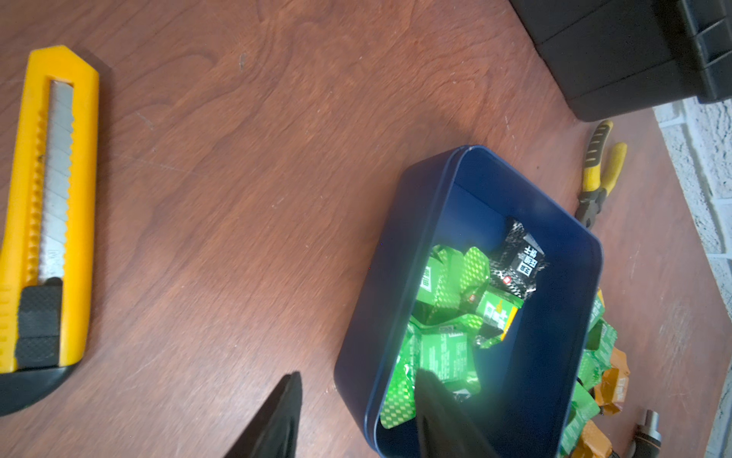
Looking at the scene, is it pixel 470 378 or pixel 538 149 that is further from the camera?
pixel 538 149

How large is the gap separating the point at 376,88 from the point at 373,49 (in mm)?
27

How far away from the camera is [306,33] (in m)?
0.17

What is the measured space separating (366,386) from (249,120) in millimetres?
166

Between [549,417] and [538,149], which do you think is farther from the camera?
[538,149]

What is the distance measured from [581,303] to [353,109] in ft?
0.80

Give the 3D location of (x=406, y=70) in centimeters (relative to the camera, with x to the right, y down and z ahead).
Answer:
(3.7, -12.3, 20.7)

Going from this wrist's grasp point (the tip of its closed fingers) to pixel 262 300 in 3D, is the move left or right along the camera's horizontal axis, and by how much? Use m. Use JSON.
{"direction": "left", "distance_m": 0.065}

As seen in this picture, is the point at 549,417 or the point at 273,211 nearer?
the point at 273,211

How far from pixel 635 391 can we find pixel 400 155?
1.647 feet

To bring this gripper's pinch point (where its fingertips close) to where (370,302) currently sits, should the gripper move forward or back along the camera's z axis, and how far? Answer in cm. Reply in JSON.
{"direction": "forward", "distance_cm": 8.1}

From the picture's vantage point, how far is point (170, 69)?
14.4 centimetres

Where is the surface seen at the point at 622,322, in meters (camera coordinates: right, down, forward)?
(0.369, 0.118, 0.362)

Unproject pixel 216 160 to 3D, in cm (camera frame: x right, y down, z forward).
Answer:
(-8.7, -4.1, 15.5)

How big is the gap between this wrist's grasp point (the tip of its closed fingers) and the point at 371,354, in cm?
6.2

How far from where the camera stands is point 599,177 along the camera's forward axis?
1.062ft

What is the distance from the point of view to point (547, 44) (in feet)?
0.85

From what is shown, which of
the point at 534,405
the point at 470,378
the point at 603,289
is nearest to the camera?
the point at 470,378

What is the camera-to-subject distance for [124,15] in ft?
0.44

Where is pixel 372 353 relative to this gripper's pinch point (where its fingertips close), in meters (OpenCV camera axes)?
(0.006, 0.017, 0.059)

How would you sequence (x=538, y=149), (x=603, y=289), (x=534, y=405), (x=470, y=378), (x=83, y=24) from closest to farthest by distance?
1. (x=83, y=24)
2. (x=470, y=378)
3. (x=534, y=405)
4. (x=538, y=149)
5. (x=603, y=289)

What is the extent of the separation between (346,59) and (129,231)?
0.17m

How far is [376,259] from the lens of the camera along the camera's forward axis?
0.627 feet

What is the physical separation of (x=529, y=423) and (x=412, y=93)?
28.1 centimetres

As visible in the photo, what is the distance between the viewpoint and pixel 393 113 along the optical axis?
20.3 cm

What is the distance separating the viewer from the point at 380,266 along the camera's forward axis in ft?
0.60

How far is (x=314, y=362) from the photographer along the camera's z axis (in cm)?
18.2
